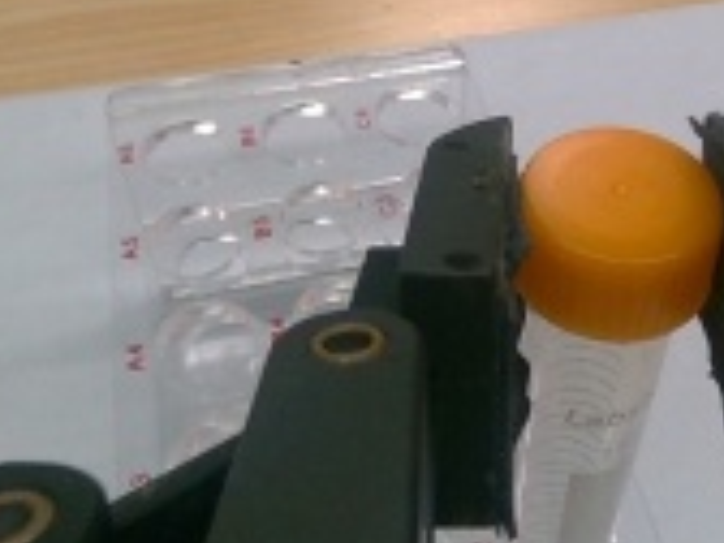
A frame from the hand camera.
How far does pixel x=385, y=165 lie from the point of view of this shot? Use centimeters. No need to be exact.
19
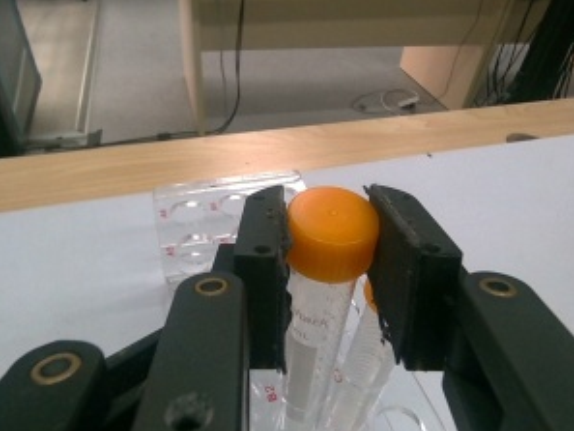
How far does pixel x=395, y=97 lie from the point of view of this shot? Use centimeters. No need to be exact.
197
